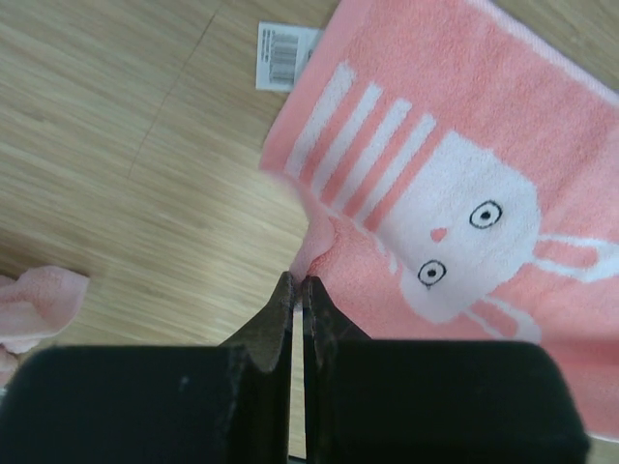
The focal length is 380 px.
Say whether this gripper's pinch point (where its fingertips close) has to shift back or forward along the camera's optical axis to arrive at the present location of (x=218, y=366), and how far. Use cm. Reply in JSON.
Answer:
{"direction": "back", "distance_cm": 11.6}

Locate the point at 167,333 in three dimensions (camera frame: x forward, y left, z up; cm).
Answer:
(28.7, 10.8, -7.5)

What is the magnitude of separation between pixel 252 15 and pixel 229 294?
0.174 m

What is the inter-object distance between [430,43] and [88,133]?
18.4 cm

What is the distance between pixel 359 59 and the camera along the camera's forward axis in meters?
0.188

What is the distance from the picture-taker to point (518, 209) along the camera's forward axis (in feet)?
0.769

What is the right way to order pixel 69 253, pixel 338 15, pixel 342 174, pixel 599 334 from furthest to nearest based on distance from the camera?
pixel 599 334
pixel 69 253
pixel 342 174
pixel 338 15

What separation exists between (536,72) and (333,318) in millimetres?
180

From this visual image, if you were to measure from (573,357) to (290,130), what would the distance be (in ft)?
0.949

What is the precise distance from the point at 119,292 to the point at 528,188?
27.6 cm

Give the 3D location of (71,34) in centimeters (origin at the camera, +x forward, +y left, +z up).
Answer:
(17.7, 11.3, 9.4)

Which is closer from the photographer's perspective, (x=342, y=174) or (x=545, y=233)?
(x=342, y=174)

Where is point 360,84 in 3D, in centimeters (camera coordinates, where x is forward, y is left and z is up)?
(19.5, -2.6, 7.7)

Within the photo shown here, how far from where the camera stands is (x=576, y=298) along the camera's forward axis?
0.905 ft

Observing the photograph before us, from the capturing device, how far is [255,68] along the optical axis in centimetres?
18.9

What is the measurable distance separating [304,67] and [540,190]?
158 mm

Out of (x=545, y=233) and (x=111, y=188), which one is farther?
(x=545, y=233)

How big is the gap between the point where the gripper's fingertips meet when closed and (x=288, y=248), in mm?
101

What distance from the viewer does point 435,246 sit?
0.248 metres

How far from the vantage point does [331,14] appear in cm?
17.7

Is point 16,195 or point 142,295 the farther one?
point 142,295

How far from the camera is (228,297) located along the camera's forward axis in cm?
27.0

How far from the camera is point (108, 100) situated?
194 millimetres

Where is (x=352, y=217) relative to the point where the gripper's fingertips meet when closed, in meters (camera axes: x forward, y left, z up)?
(0.086, -0.029, 0.029)

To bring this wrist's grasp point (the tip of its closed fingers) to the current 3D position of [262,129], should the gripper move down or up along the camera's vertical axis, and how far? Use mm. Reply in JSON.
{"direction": "up", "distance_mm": 75}

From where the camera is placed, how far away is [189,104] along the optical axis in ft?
0.647

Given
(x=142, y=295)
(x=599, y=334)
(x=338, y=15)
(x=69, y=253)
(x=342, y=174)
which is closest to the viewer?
(x=338, y=15)
